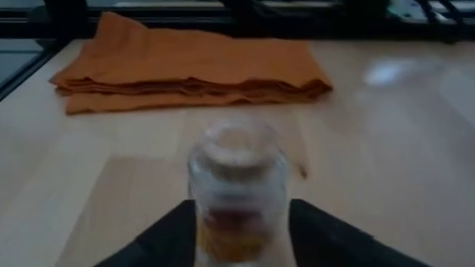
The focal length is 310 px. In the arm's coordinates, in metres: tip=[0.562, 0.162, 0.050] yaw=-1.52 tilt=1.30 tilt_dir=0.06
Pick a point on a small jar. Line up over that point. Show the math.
Small jar: at (237, 167)
Spot straight below the gripper: (244, 212)
Offset right in the image ≈ -0.002 m
Offset up in the image ≈ 0.006 m
Image right, in the arm's axes = (cos(yaw), sin(yaw)) = (cos(-1.52), sin(-1.52)) = (0.051, -0.999)
Image up, in the arm's axes = (-sin(yaw), cos(yaw)) = (0.999, 0.051)
Move = offset right * image right + offset up * image up = -0.002 * (0.051, -0.999) + 0.006 * (0.999, 0.051) = (0.006, 0.002) m
New position = tip + move = (0.562, 0.162) + (0.006, 0.002) = (0.568, 0.164) m
Distance to move = sqrt(0.006^2 + 0.002^2) = 0.006 m
Lined up before the move (within 0.02 m)? 0.006 < 0.02, so yes
